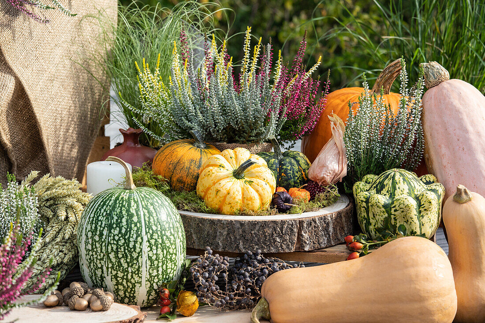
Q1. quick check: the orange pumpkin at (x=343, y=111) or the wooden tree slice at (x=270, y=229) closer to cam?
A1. wooden tree slice

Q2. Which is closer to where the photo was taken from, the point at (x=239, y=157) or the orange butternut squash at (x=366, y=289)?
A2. orange butternut squash at (x=366, y=289)

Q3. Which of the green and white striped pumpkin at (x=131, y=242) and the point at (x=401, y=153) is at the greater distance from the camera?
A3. point at (x=401, y=153)

